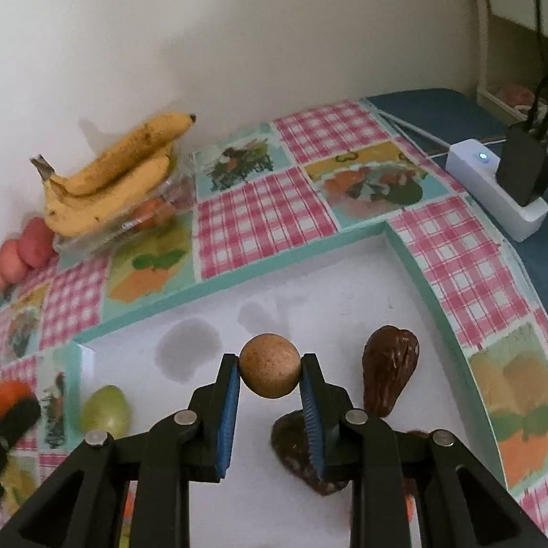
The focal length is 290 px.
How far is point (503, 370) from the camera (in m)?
0.148
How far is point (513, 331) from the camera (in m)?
0.156
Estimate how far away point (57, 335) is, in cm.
28.0
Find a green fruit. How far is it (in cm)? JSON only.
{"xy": [107, 408], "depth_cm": 18.1}
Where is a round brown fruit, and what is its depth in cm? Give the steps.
Location: (268, 361)
Edges: (269, 333), (269, 398)
Apparent size = 398 − 333 = 65 px
Actual size ≈ 2.7 cm
Distance from the camera = focal length × actual size / apparent size = 290 × 2.7 / 65 = 12.0 cm
